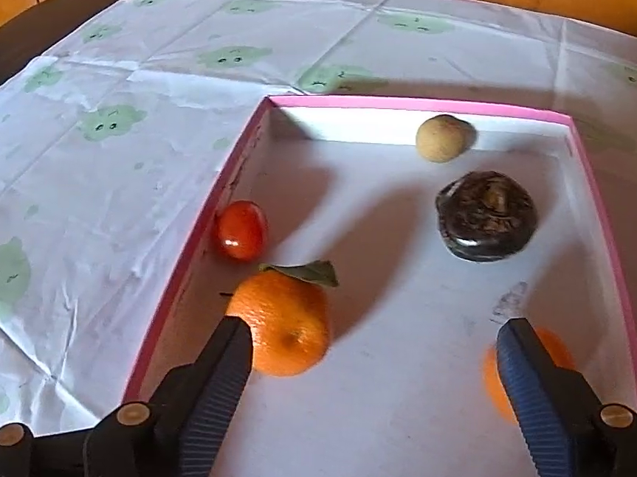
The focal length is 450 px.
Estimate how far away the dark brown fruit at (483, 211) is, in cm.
21.0
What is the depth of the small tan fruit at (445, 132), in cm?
25.3
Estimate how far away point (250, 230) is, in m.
0.20
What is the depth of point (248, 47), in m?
0.37
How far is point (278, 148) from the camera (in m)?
0.27
